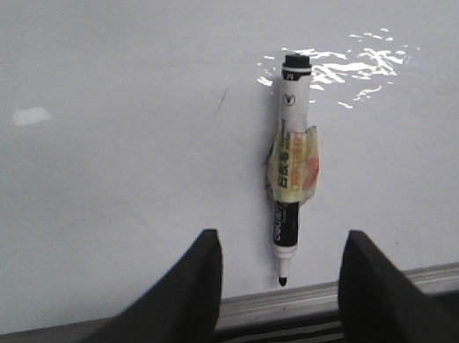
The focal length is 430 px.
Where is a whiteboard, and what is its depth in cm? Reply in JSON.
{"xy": [142, 52], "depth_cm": 22.8}
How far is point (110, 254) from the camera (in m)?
0.250
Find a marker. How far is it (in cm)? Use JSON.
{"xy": [294, 159], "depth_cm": 22.1}
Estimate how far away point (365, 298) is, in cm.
8.9
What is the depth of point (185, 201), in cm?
24.9
